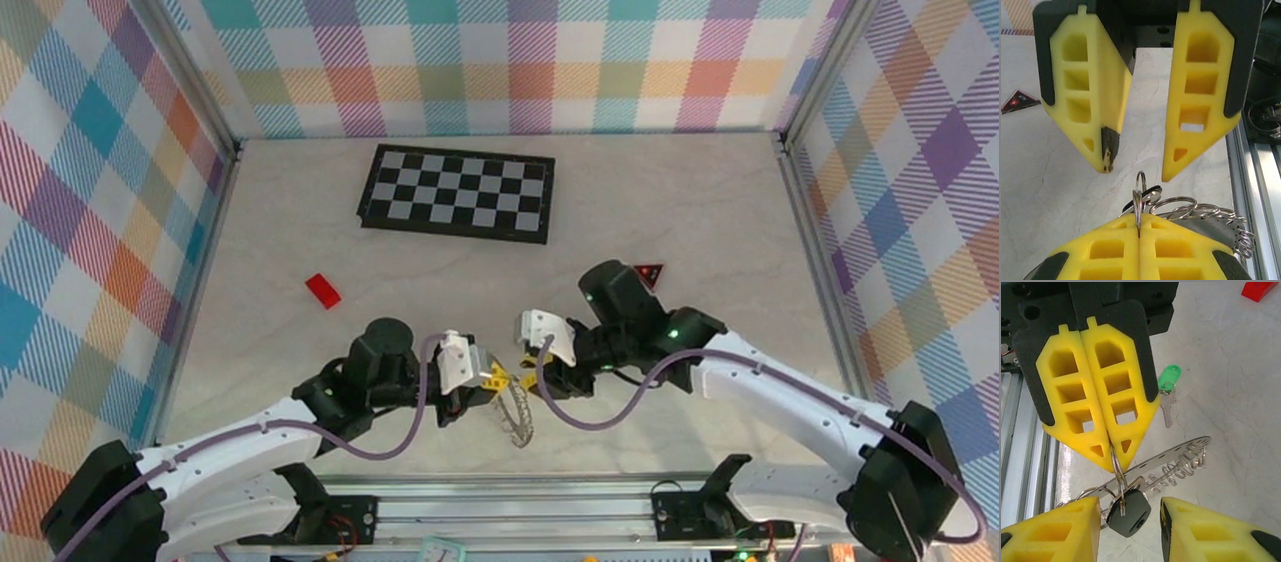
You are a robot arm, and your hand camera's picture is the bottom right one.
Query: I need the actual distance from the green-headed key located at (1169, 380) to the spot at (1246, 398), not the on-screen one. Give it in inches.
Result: Roughly 4.0 in in a straight line.
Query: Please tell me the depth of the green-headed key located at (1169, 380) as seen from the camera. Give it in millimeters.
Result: Somewhere near 310 mm.
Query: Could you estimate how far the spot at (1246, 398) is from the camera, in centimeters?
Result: Roughly 30.1 cm from the viewpoint.
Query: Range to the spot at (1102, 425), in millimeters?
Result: The depth is 95 mm.
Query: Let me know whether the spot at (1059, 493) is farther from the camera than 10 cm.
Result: Yes.
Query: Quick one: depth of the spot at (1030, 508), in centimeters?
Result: 24.4 cm or so.
